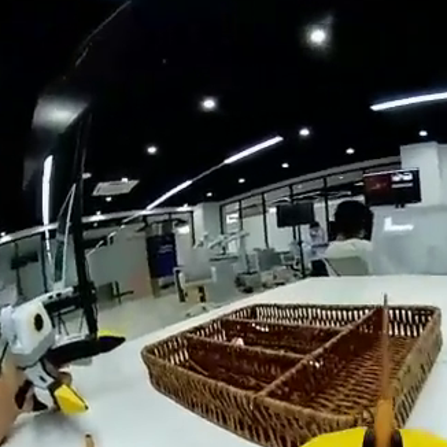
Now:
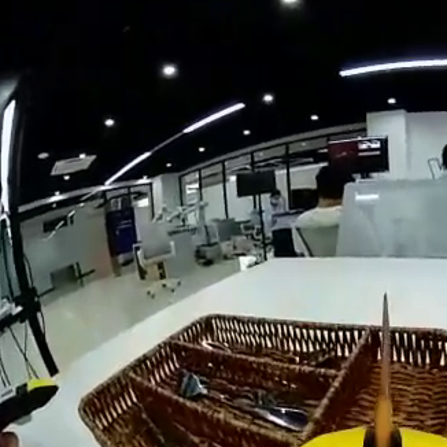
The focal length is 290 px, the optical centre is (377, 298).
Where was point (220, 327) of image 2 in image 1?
[262, 313]
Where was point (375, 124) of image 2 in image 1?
[408, 156]
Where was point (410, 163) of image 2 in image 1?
[443, 195]
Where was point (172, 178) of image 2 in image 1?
[212, 208]
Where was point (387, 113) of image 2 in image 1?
[419, 145]
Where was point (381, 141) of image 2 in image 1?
[413, 173]
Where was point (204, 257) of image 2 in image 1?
[244, 284]
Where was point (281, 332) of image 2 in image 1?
[311, 314]
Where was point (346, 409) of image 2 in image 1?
[351, 356]
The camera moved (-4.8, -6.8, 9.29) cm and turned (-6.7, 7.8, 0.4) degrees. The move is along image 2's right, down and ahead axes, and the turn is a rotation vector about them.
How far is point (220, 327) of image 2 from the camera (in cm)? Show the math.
In image 1: (262, 313)
Lens distortion: too large to triangulate
Depth by eye ≈ 37.4 cm
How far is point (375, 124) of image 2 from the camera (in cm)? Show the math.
In image 1: (408, 156)
Lens distortion: too large to triangulate
Depth by eye ≈ 399.1 cm
